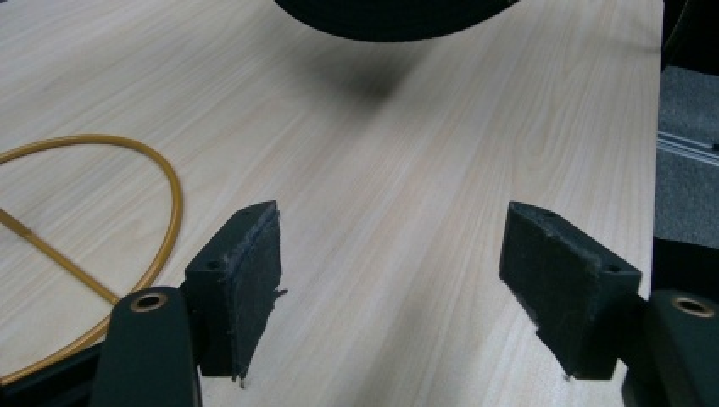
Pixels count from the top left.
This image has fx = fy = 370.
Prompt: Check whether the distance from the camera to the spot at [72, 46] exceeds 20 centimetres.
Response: yes

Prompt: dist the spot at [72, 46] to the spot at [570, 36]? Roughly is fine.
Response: Roughly 44 centimetres.

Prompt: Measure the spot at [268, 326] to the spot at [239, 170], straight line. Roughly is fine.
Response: About 10 centimetres.

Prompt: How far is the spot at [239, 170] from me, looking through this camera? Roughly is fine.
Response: The depth is 23 centimetres.

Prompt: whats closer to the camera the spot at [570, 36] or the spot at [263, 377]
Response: Looks like the spot at [263, 377].

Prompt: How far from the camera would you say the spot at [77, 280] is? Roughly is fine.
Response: I'd estimate 18 centimetres.

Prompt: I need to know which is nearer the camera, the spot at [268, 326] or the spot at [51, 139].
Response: It looks like the spot at [268, 326] is nearer.

